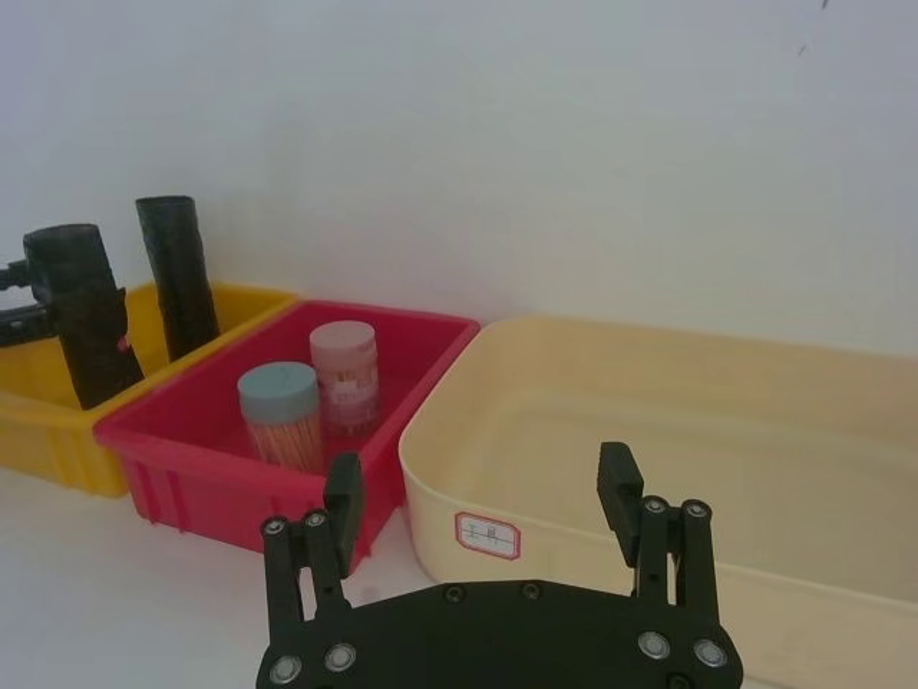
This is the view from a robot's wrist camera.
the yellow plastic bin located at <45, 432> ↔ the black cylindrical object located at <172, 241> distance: 17.9 cm
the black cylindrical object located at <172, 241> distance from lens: 46.7 cm
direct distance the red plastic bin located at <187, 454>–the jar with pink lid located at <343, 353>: 13.0 cm
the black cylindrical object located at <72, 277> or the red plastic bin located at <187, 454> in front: The red plastic bin
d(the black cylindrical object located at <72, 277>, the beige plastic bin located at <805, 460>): 52.8 cm
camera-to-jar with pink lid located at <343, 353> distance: 41.0 cm
